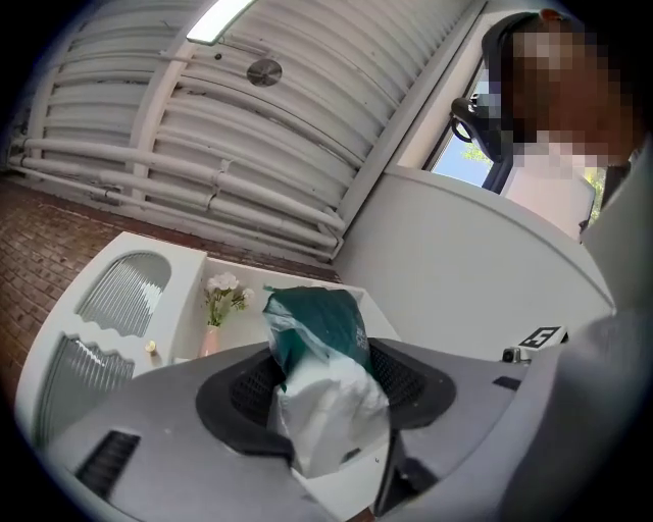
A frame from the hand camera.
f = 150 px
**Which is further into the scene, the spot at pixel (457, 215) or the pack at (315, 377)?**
the spot at pixel (457, 215)

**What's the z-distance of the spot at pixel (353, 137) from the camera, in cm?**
119.1 cm

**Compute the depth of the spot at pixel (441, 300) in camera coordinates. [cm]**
72.4 cm

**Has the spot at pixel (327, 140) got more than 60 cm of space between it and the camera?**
yes

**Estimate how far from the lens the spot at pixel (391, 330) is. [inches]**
22.9 in

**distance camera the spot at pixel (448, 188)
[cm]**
77.3 cm

